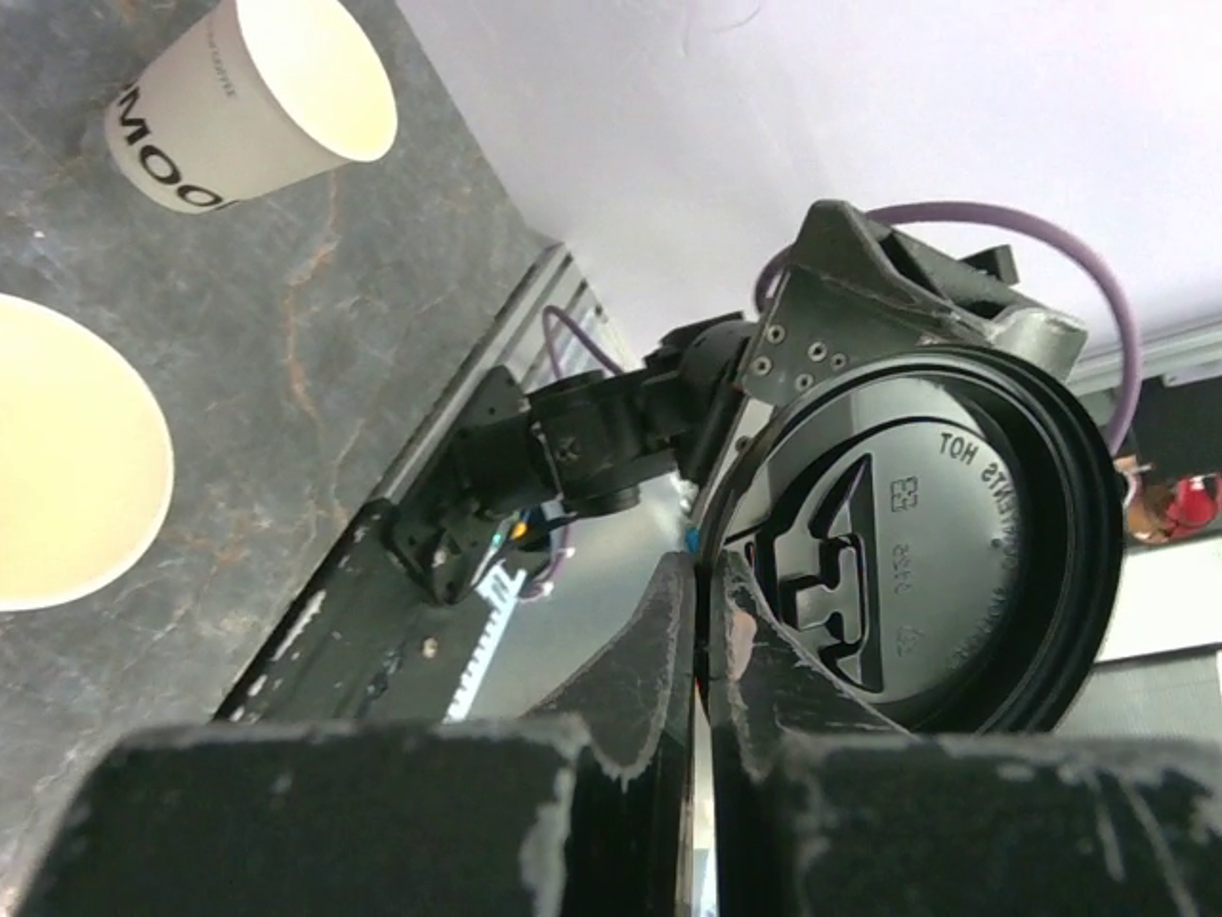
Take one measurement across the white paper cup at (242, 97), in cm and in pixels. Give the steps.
Physical size ≈ 12.9 cm
Edges: (108, 140), (376, 56)
Apparent size = sqrt((376 - 108)^2 + (140 - 56)^2) = 281 px
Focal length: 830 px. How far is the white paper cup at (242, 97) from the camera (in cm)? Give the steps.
Distance from the camera = focal length * physical size / apparent size = 830 * 12.9 / 281 = 38.1 cm
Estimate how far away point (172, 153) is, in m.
0.378
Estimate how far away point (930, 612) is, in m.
0.163
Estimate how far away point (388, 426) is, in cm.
51.4
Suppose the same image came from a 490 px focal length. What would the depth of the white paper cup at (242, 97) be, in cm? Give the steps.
Distance from the camera = focal length * physical size / apparent size = 490 * 12.9 / 281 = 22.5 cm
